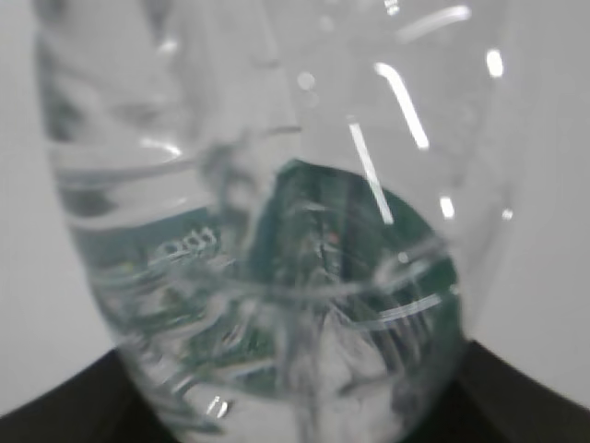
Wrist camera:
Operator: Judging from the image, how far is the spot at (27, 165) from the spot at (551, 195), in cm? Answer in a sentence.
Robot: The 3D distance between the spot at (27, 165) and the spot at (551, 195) comes to 34.1cm.
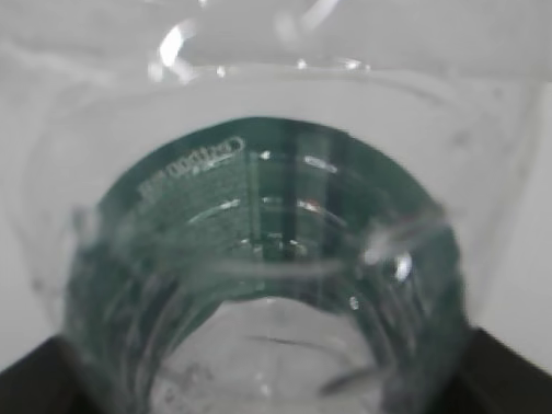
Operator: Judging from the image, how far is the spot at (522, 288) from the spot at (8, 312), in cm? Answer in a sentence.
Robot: The 3D distance between the spot at (522, 288) and the spot at (8, 312) comes to 20.9cm.
